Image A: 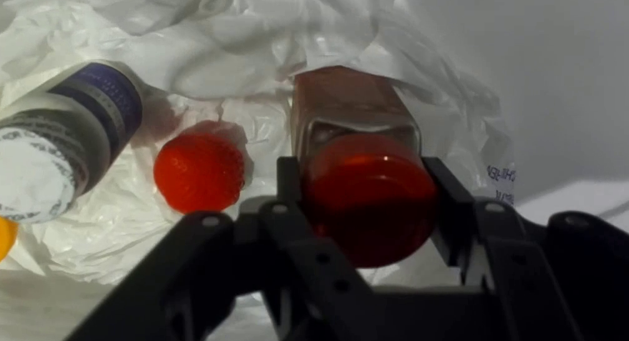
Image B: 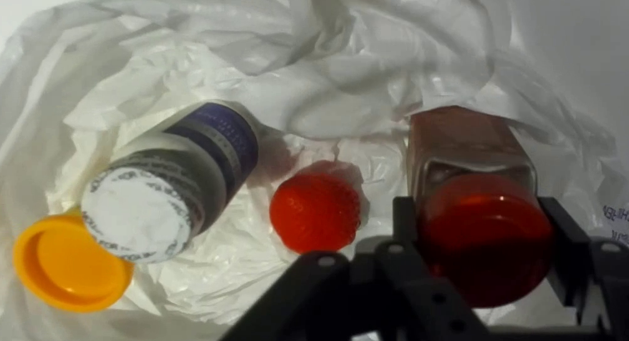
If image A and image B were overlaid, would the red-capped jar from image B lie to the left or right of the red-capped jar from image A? right
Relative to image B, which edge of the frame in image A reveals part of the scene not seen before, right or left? right
